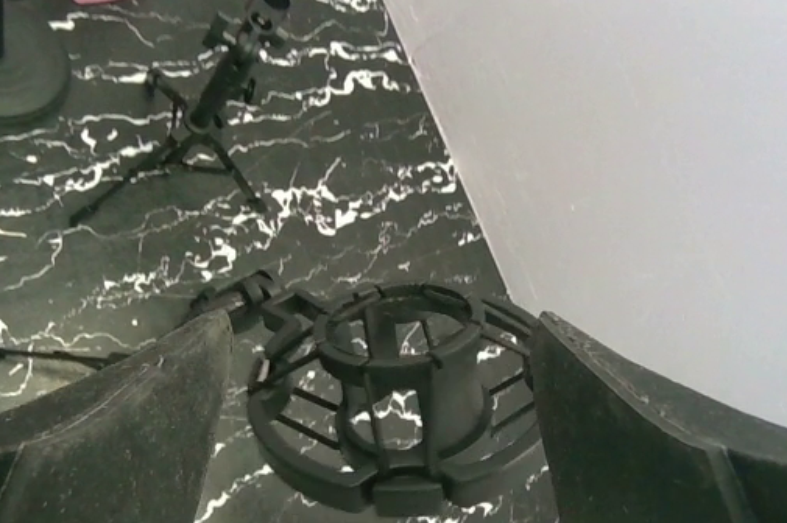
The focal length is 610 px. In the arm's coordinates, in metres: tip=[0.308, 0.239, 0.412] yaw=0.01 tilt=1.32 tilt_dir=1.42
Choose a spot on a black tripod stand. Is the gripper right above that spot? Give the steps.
Black tripod stand: at (198, 126)
Going straight down, the gripper lands at: (99, 447)
Gap right in the image ≈ 0.015 m
Gap up in the image ≈ 0.230 m
Image right, in the arm's axes = (cos(yaw), sin(yaw)) = (cos(0.01), sin(0.01)) = (1.000, 0.010)
Image up, in the arm's axes = (-sin(yaw), cos(yaw)) = (-0.010, 1.000)
Move = gap right × image right + gap up × image up = 0.015 × (1.000, 0.010) + 0.230 × (-0.010, 1.000) = (0.013, 0.230) m
Target = tip + move = (0.308, 0.239) + (0.013, 0.230) = (0.321, 0.469) m
Length of the move = √(0.013² + 0.230²) = 0.230 m
Lined up (within 0.02 m)? 0.230 ≥ 0.02, so no
